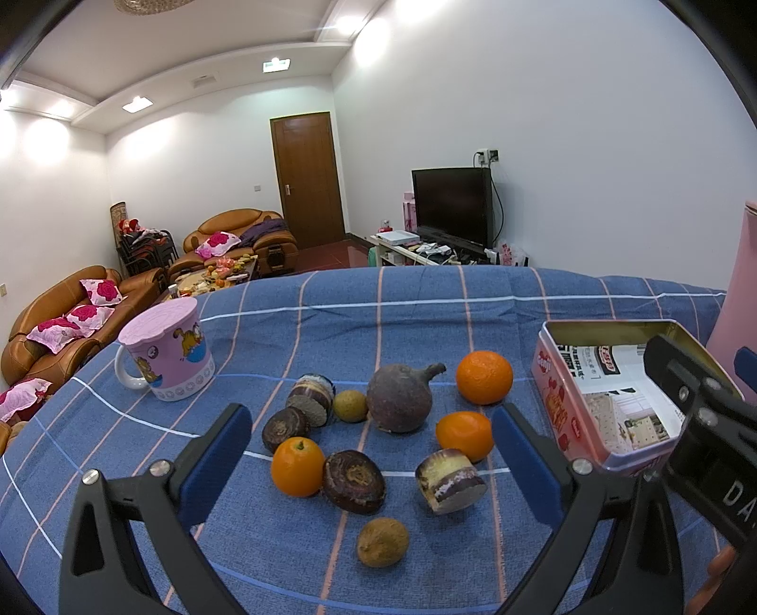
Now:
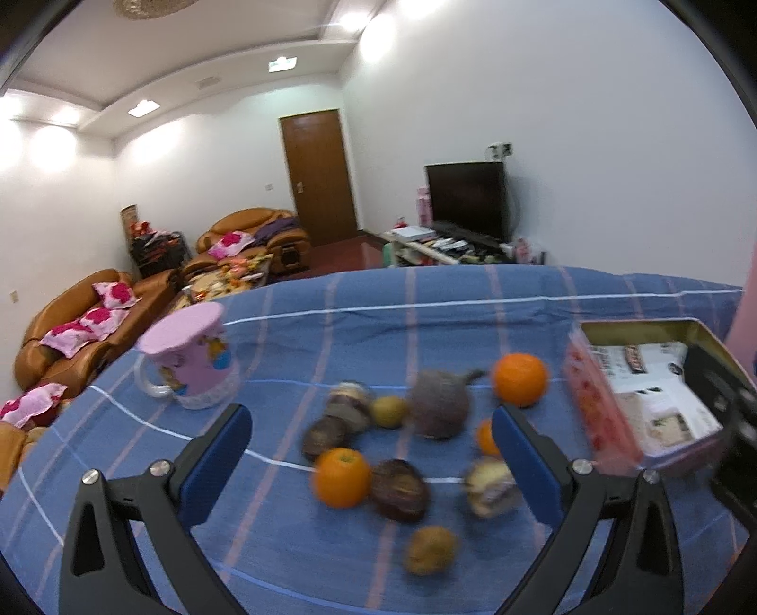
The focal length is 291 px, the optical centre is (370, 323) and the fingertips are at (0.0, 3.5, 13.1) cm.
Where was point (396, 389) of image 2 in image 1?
[360, 385]
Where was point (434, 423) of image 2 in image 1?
[392, 418]
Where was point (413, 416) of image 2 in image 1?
[372, 410]
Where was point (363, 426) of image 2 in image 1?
[324, 419]
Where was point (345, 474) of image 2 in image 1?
[298, 462]
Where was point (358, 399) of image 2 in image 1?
[321, 392]
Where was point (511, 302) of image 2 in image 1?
[480, 301]
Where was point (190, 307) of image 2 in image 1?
[168, 302]
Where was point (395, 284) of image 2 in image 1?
[366, 282]
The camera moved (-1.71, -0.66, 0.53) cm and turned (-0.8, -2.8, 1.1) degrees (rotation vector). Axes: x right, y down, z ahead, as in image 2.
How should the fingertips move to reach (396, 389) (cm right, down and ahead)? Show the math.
Match in image 1: (360, 385)
Lens distortion: small
With the camera's turn undone = (360, 385) rotated by (0.8, 2.8, -1.1) degrees = (375, 381)
Disparity in x = 375 - 396 = -21 px
Pixels from centre = 375 - 370 = 5 px
Depth = (focal length * move right - pixels from centre * move ahead) / disparity = (291 * (-1.71) - 5 * 0.53) / (-21) = (-497.61 - 2.65) / (-21) = -500.26 / (-21) = 23.8 cm
Right of the camera = (x - centre x) * depth / focal length = (396 - 370) * 23.8 / 291 = 2.1 cm
Down from the camera = (y - centre y) * depth / focal length = (389 - 323) * 23.8 / 291 = 5.4 cm
Offset = (right, down, depth) - fingertips = (2.1, 5.4, 23.8) - (0.0, 3.5, 13.1) = (2.1, 1.9, 10.7) cm
Would closing now pinch that exact spot? no
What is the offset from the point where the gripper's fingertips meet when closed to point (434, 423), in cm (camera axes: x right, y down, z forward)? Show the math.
Match in image 1: (392, 418)
Lens distortion: too large to triangulate
Depth ≈ 17.7 cm
Right of the camera ≈ 4.1 cm
Down from the camera ≈ 6.5 cm
Offset = (right, down, depth) - fingertips = (4.1, 6.5, 17.7) - (0.0, 3.5, 13.1) = (4.1, 3.0, 4.6) cm
Would closing now pinch that exact spot? no
